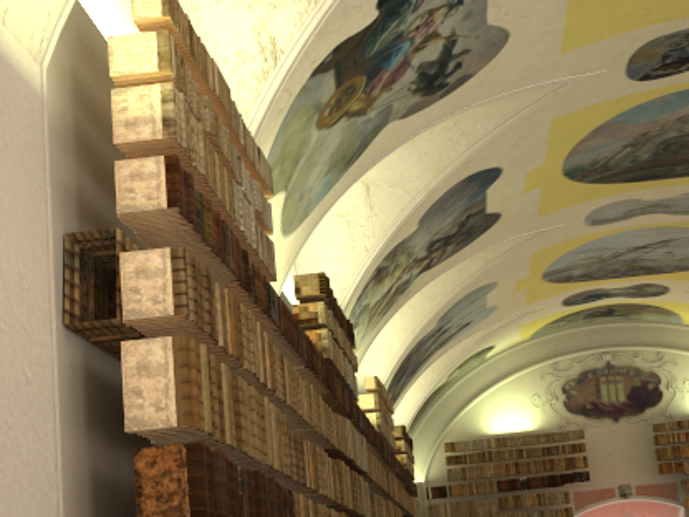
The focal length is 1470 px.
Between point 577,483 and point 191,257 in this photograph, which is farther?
point 577,483

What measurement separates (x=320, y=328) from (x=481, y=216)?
6.88m

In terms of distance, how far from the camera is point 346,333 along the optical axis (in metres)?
18.1

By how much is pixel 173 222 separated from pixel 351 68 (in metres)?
5.46

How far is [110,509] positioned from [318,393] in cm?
710

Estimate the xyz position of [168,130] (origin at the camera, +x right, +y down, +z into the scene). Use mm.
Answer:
(-925, -674, 7688)

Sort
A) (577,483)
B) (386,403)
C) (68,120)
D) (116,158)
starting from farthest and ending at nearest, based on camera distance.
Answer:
(577,483)
(386,403)
(116,158)
(68,120)

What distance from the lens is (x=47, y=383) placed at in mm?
6839

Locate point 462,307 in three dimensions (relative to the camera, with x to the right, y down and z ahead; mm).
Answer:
(2275, 934, 28237)

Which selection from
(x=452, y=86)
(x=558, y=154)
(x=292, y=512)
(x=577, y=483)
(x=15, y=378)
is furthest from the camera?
(x=577, y=483)

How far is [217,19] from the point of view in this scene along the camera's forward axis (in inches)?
455

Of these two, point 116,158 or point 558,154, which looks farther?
point 558,154

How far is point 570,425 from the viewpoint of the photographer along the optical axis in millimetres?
36407

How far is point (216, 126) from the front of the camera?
9139 millimetres

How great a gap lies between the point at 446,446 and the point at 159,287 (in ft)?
94.4

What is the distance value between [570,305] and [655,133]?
43.1ft

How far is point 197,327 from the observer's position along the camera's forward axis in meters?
7.89

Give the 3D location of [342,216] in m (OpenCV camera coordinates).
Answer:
(-0.03, -0.55, 19.01)

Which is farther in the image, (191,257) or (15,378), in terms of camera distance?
(191,257)

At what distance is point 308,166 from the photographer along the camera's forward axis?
13.9 metres

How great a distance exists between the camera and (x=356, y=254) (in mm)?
19296

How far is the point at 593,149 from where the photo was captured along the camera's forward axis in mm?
21123

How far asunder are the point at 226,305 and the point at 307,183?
18.0 ft
